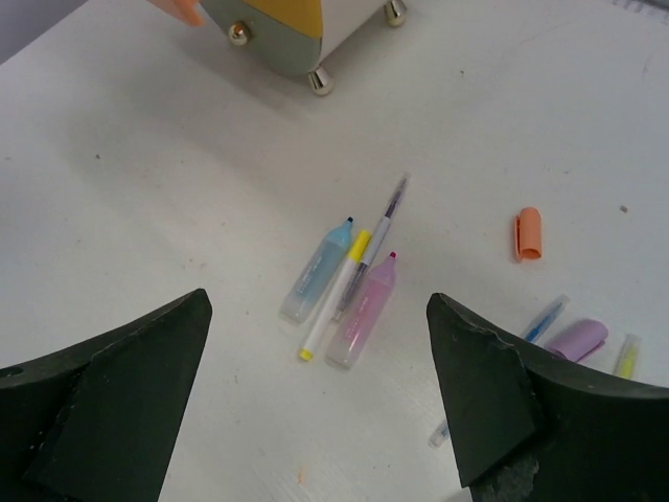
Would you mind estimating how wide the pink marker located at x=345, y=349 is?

It's about 2.2 cm across.

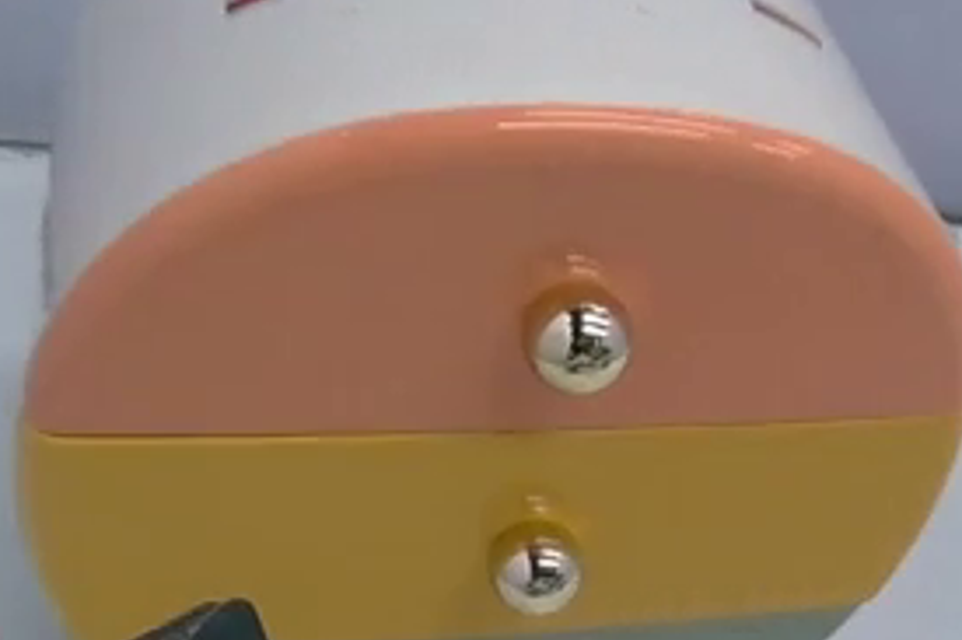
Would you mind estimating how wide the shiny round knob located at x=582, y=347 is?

It's about 1.9 cm across.

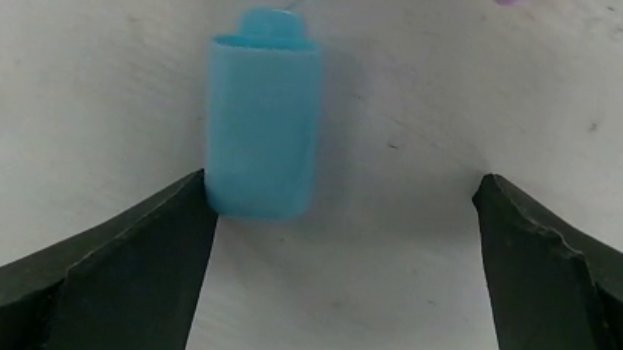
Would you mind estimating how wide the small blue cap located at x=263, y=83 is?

It's about 2.4 cm across.

